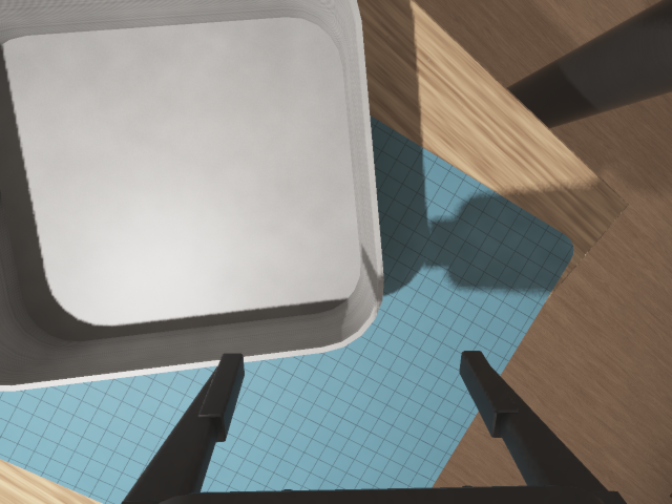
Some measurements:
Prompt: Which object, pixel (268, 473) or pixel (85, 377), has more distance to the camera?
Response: Pixel (268, 473)

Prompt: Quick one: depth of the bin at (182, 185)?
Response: 25.3 cm

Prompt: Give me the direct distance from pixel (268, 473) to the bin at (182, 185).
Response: 19.9 cm

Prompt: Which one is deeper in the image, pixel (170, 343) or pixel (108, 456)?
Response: Pixel (108, 456)

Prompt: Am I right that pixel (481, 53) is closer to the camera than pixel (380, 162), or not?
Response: Nope

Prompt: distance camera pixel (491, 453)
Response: 130.7 cm

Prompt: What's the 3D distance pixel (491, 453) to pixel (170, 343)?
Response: 135.1 cm

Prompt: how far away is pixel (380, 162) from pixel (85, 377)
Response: 19.9 cm

